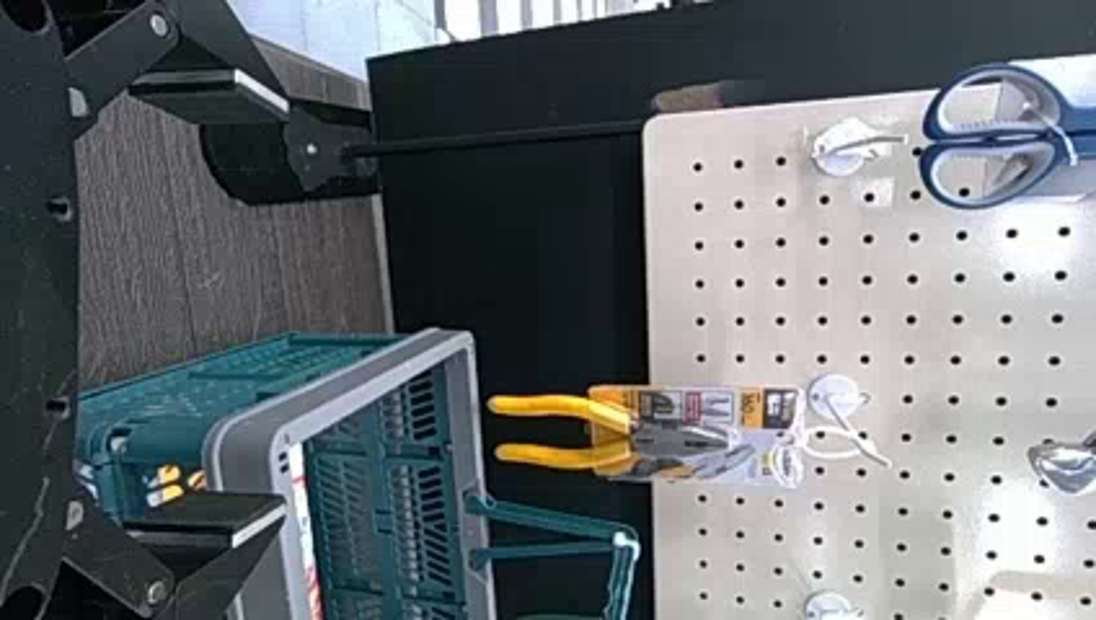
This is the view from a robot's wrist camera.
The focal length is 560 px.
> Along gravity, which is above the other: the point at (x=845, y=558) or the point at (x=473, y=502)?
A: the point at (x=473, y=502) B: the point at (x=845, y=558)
B
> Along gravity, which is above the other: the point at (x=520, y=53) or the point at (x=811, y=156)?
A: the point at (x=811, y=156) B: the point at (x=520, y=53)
A
